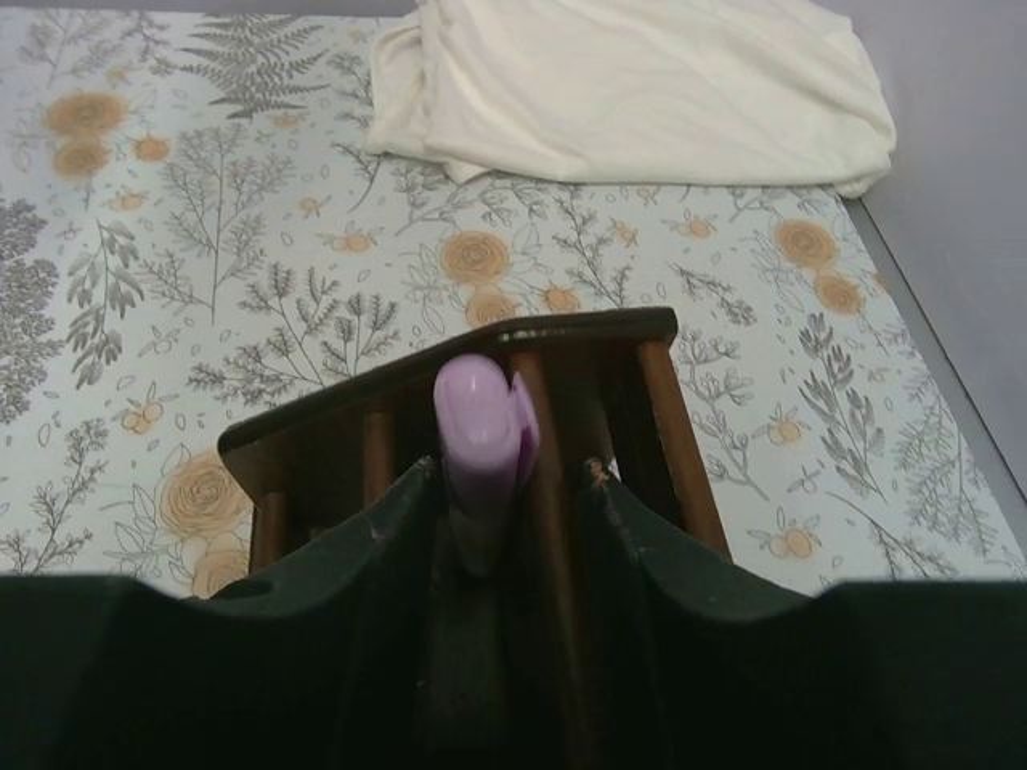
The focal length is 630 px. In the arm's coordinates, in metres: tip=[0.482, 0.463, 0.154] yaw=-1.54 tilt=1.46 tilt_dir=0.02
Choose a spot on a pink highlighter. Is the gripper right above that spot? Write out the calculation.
Pink highlighter: at (483, 413)
Spot straight below the gripper: (508, 473)
Offset right in the picture ≈ -0.008 m
Offset up in the picture ≈ 0.002 m
Picture right, in the arm's axes = (cos(yaw), sin(yaw)) = (cos(-1.54), sin(-1.54)) = (0.031, -1.000)
Picture up, in the arm's axes = (-sin(yaw), cos(yaw)) = (1.000, 0.031)
Move = offset right × picture right + offset up × picture up = -0.008 × (0.031, -1.000) + 0.002 × (1.000, 0.031) = (0.002, 0.008) m
New position = tip + move = (0.482, 0.463) + (0.002, 0.008) = (0.484, 0.471) m
Distance to move = √(0.002² + 0.008²) = 0.008 m
Lined up (within 0.02 m)? 0.008 < 0.02, so yes
